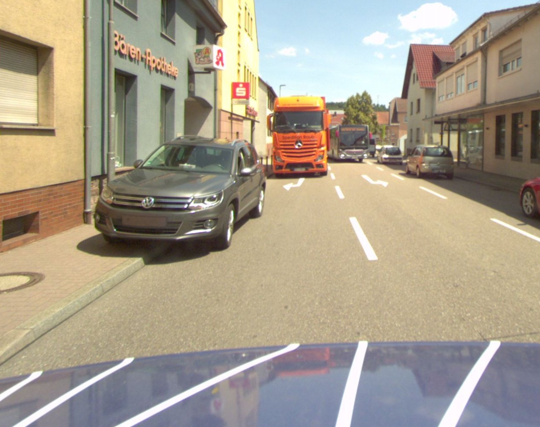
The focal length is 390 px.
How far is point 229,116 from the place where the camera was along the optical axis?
18.9 meters

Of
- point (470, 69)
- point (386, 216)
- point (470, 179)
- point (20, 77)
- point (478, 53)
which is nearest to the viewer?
point (20, 77)

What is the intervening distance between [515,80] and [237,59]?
44.7 feet

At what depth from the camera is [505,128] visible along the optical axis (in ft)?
52.8

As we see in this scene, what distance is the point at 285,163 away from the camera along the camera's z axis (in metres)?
17.8

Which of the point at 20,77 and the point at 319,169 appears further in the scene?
the point at 319,169

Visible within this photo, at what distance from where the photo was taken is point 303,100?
17.7 meters

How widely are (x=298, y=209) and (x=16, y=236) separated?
221 inches

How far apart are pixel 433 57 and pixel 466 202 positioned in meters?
29.9

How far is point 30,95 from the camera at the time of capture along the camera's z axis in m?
6.75

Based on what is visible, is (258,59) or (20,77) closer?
(20,77)

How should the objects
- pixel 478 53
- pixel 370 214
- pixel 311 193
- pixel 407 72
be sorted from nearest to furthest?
pixel 370 214, pixel 311 193, pixel 478 53, pixel 407 72

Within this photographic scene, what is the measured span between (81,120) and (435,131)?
31765mm

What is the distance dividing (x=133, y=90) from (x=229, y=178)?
4227 millimetres

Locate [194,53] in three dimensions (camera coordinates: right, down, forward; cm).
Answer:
(-226, -501, 1252)

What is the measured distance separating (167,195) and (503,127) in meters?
17.7

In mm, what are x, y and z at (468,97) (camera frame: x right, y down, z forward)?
(11759, -6707, 20524)

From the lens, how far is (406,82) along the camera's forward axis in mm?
39576

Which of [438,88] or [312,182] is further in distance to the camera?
[438,88]

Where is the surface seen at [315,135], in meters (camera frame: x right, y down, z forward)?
(2.18, -3.48, 17.50)

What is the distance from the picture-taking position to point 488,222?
7556 millimetres

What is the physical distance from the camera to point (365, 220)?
821 centimetres

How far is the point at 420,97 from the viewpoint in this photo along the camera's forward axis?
3495 cm
